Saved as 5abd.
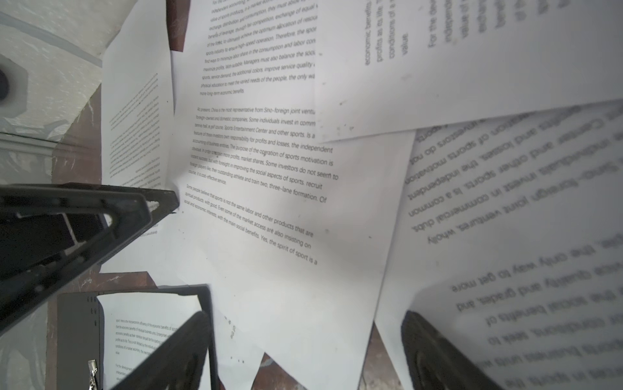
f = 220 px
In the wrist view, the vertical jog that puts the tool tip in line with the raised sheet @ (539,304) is 0.023 m up.
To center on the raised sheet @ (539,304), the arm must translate right.
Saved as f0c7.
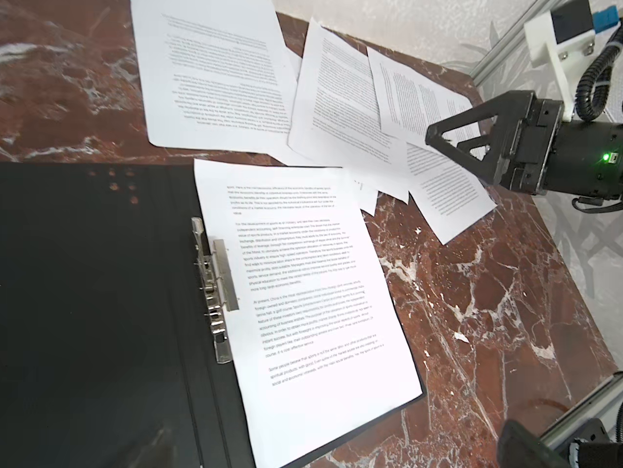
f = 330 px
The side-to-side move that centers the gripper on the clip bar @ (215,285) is 0.114 m left.
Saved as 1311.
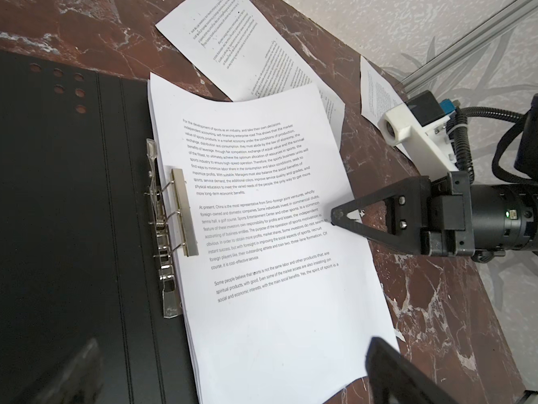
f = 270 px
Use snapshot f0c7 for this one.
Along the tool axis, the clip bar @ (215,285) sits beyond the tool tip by 0.215 m.
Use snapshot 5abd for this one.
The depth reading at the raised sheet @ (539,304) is 0.076 m.
